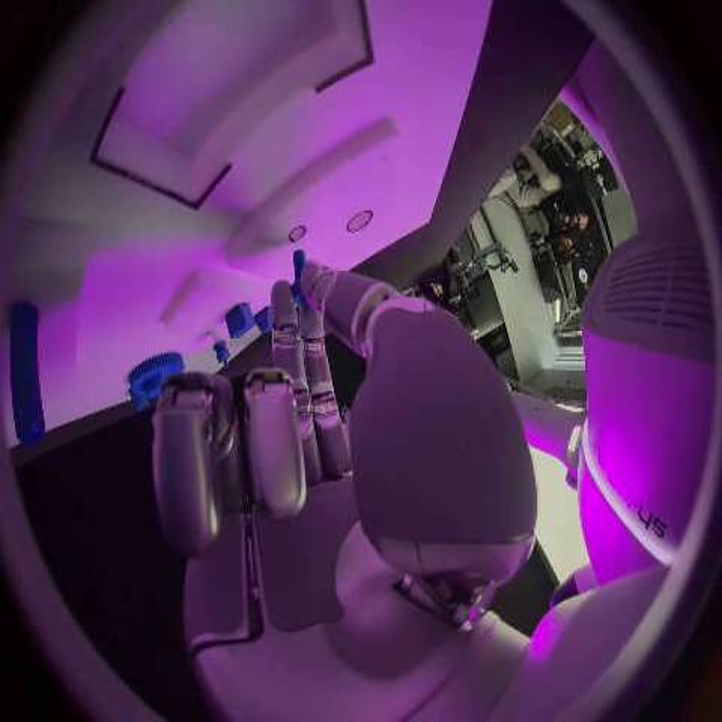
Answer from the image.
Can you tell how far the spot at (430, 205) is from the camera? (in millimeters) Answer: 187 millimeters
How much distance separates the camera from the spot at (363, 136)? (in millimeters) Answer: 77 millimeters
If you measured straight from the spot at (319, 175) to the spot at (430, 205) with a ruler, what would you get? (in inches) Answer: 6.0 inches
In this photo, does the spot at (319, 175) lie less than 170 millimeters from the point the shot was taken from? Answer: yes
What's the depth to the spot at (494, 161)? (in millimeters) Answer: 144 millimeters
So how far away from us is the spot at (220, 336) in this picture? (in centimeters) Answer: 19.0 centimeters
